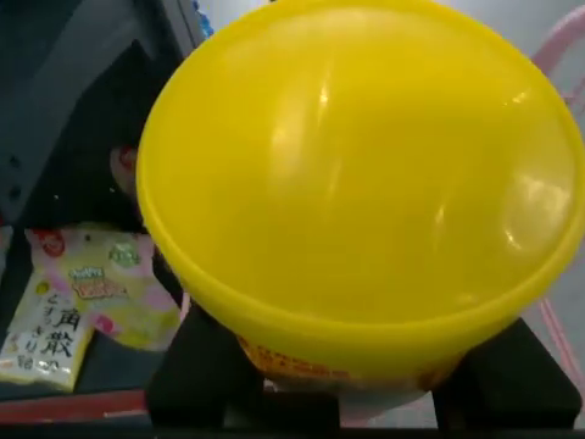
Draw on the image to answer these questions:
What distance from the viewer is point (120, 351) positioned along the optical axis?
0.579m

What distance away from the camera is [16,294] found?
26.16 inches

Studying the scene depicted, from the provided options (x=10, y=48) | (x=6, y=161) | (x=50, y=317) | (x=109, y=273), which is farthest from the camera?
(x=50, y=317)

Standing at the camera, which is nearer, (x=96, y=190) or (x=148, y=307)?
(x=148, y=307)

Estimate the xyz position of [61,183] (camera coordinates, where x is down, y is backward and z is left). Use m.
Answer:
(-0.056, -0.636, 0.362)

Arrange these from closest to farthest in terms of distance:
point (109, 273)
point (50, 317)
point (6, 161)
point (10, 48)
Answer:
point (6, 161) < point (10, 48) < point (109, 273) < point (50, 317)

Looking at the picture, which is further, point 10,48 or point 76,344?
point 76,344

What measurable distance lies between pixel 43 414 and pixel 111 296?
0.230m

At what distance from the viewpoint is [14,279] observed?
2.235 feet

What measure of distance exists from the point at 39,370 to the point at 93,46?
46.7 centimetres

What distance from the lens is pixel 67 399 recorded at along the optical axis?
1.824 feet

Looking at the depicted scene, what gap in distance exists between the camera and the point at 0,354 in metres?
0.580

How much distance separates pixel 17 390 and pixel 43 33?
0.510 m

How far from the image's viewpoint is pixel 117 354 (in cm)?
57.7

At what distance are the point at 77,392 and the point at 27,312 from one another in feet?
0.493

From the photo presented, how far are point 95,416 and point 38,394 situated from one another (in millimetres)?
82

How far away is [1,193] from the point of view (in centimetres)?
21.4

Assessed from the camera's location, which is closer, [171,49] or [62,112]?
[62,112]

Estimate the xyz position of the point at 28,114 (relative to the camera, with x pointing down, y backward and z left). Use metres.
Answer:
(-0.061, -0.236, 0.153)

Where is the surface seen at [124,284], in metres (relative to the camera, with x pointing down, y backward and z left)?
(0.077, -0.474, 0.196)

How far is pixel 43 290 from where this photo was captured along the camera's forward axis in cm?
62.6

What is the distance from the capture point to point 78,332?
585 mm

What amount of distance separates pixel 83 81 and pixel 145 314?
312 millimetres
